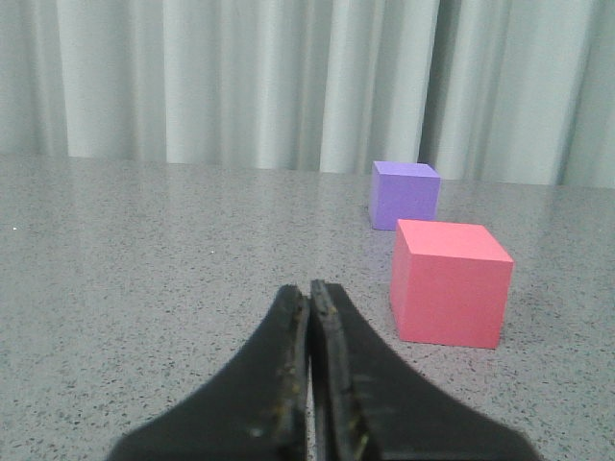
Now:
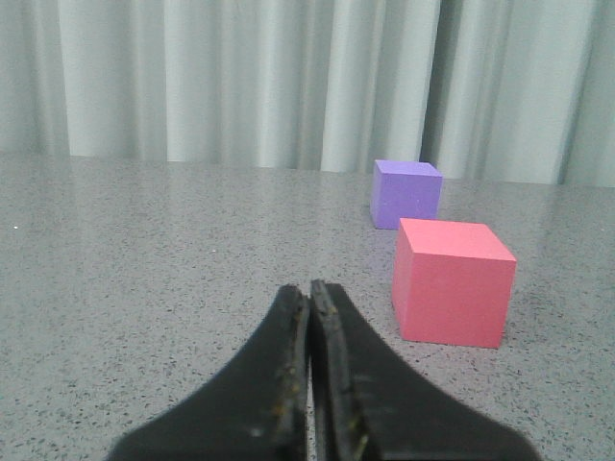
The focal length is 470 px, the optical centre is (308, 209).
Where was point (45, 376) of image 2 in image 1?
[44, 376]
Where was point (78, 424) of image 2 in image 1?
[76, 424]
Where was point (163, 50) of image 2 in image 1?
[162, 51]
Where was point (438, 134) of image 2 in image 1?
[437, 135]
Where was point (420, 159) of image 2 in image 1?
[418, 161]
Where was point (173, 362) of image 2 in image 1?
[171, 363]
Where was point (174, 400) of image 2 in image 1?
[172, 401]
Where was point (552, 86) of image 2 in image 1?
[550, 88]
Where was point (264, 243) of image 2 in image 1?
[263, 244]
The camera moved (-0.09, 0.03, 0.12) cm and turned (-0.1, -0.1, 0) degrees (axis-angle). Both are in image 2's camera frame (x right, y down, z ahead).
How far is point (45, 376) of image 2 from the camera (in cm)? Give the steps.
In image 1: (44, 376)
Lens distortion: small
Without the rotation = (44, 376) rotated by (0.1, 0.1, 0) degrees = (45, 375)
Disparity in y = 375 − 376 = -1 px, too small to triangulate
Estimated depth ≈ 24.9 cm
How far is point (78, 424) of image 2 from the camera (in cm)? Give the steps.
In image 1: (76, 424)
Lens distortion: small
Without the rotation = (76, 424) rotated by (0.1, 0.1, 0) degrees = (77, 423)
Disparity in x = 77 − 78 = -1 px, too small to triangulate
Estimated depth ≈ 21.9 cm
